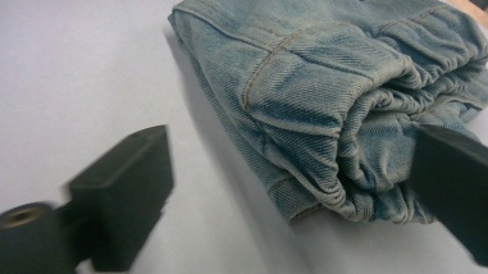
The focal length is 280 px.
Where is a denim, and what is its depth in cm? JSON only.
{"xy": [334, 68], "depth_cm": 10.4}
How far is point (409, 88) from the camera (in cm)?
13.5
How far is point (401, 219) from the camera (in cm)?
11.1
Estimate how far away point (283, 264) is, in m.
0.12
